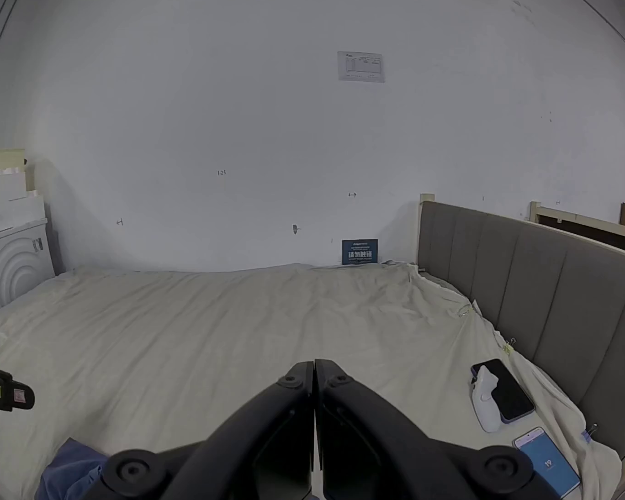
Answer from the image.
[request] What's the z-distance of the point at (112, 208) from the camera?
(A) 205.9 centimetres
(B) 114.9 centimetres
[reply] (B) 114.9 centimetres
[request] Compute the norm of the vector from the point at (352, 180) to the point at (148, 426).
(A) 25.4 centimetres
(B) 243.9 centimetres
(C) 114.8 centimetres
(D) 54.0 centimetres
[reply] (C) 114.8 centimetres
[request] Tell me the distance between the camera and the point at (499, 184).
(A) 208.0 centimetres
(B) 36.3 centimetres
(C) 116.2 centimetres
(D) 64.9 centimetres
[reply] (C) 116.2 centimetres
